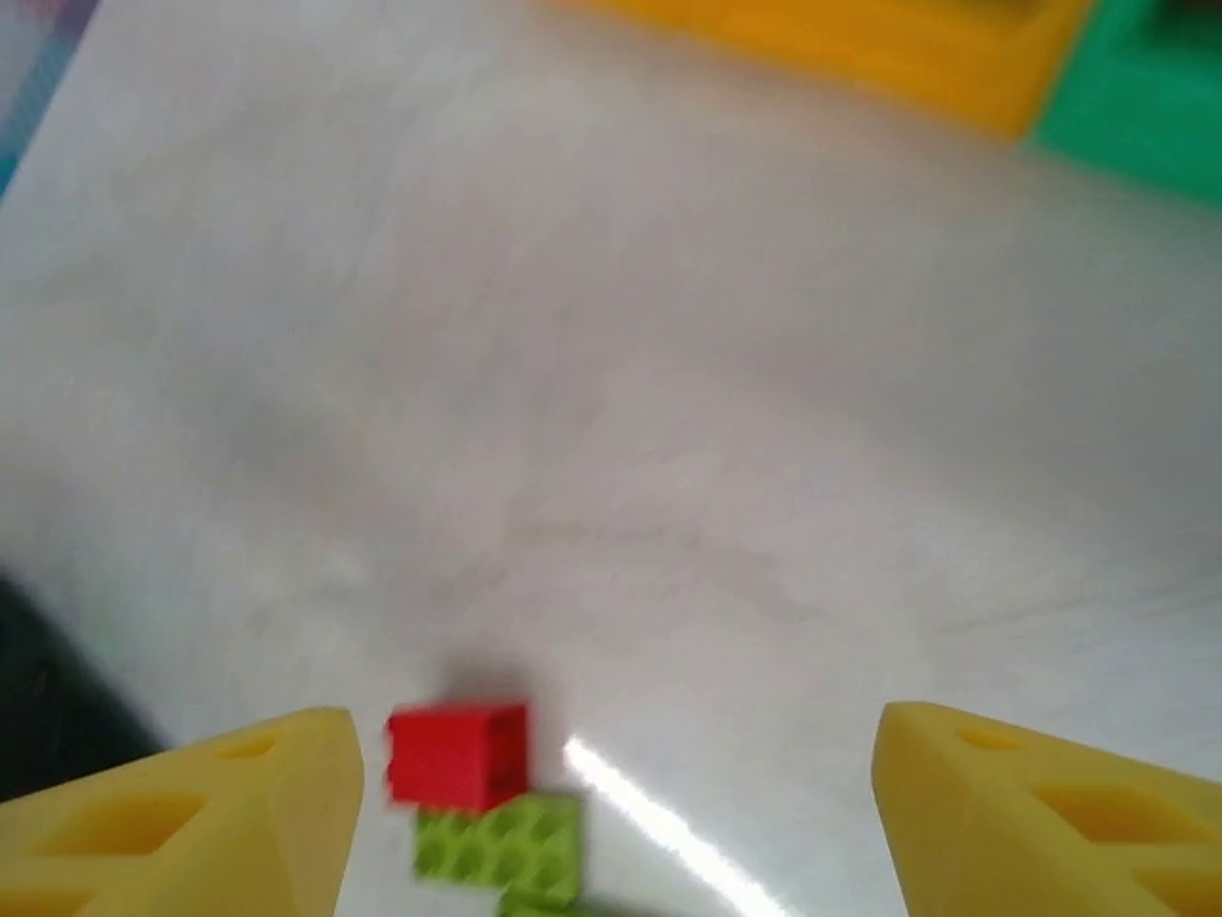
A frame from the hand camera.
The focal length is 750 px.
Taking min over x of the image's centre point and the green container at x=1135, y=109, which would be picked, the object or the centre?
the centre
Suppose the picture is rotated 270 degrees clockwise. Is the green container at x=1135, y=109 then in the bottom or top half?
top
